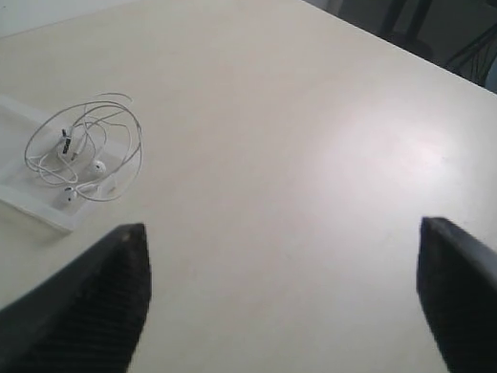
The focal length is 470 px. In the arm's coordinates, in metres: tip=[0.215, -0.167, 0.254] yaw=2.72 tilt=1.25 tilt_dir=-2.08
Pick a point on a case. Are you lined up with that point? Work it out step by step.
Case: pixel (2, 171)
Going straight down, the gripper lands: below the image
Gap right in the image ≈ -0.198 m
Gap up in the image ≈ 0.256 m
Image right, in the arm's axes = (cos(yaw), sin(yaw)) = (cos(2.72), sin(2.72)) = (-0.912, 0.409)
Image up, in the arm's axes = (-sin(yaw), cos(yaw)) = (-0.409, -0.912)
Move = gap right * image right + gap up * image up = -0.198 * (-0.912, 0.409) + 0.256 * (-0.409, -0.912) = (0.076, -0.314) m
Goal = tip + move = (0.215, -0.167) + (0.076, -0.314) = (0.291, -0.481) m
Length of the move = sqrt(0.076^2 + (-0.314)^2) = 0.323 m
Lined up (within 0.02 m)? 0.323 >= 0.02, so no
